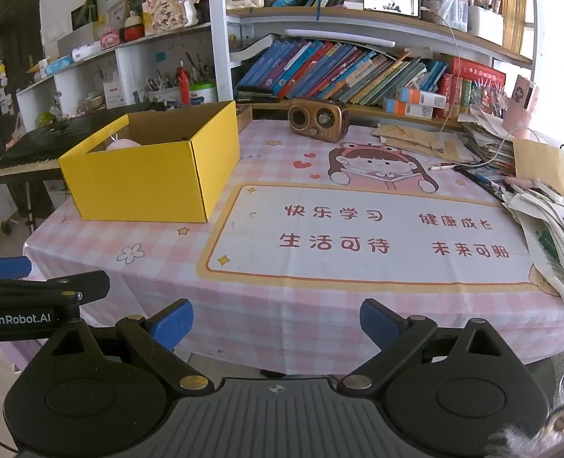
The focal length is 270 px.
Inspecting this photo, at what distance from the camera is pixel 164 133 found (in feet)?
1.595

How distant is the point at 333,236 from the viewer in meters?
0.336

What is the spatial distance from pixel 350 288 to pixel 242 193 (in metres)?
0.223

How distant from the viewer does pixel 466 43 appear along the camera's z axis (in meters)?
0.550

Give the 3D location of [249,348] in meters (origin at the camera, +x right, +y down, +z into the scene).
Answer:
(-0.039, 0.144, 0.313)

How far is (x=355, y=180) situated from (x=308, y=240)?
0.576 feet

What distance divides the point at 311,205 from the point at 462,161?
414 mm

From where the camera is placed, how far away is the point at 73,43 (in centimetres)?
77.5

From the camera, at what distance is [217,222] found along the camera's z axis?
36.1 centimetres

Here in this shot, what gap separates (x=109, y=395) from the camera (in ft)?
0.144

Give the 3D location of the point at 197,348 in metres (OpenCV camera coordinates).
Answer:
(-0.116, 0.165, 0.347)

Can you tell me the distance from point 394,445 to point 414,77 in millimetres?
854

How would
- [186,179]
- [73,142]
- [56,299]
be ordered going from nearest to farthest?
[56,299] → [186,179] → [73,142]

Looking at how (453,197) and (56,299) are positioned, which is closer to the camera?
(56,299)

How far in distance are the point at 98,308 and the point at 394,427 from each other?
0.457 meters

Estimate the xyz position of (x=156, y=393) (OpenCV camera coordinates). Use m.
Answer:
(-0.027, 0.036, 0.048)

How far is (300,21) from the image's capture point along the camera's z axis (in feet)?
2.242

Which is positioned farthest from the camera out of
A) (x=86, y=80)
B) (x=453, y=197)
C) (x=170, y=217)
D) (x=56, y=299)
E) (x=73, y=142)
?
(x=86, y=80)

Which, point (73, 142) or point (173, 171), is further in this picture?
point (73, 142)

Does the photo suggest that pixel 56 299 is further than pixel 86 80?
No

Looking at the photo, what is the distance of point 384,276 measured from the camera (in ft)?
0.925

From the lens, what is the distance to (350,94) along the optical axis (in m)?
0.726

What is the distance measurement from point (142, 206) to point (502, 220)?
56.3 centimetres
